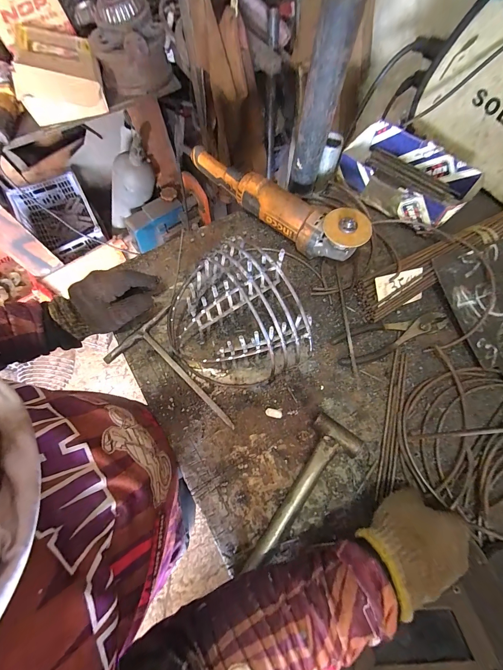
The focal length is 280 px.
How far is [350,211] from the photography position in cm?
44.8

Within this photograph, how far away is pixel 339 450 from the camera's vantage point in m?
0.392

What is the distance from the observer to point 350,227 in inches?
17.12

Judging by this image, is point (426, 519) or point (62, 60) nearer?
point (426, 519)

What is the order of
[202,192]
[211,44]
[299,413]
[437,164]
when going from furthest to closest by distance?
[202,192]
[211,44]
[437,164]
[299,413]

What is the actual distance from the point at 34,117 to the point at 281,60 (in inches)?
29.44

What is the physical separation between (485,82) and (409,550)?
70.2 centimetres

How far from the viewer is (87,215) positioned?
1.548m

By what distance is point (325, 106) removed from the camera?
39.9cm

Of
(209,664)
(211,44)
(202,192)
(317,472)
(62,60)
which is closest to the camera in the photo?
(209,664)

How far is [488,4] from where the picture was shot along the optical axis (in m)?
0.419

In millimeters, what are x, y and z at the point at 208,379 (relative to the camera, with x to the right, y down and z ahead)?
(-68, 71, 445)

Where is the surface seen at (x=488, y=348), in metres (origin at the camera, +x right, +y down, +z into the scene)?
(0.371, 0.022, 0.439)

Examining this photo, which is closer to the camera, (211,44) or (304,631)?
(304,631)

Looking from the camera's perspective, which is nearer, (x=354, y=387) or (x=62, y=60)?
(x=354, y=387)

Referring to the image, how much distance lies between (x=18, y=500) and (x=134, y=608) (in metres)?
0.205

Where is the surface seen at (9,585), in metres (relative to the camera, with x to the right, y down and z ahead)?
(-0.123, 0.128, 0.143)

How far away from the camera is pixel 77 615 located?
0.178 meters

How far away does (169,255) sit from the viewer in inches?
20.17

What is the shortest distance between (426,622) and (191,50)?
1291mm

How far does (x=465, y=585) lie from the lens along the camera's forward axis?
315mm

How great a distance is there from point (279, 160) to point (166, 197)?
0.532m

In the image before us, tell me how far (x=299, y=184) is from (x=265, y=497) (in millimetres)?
532
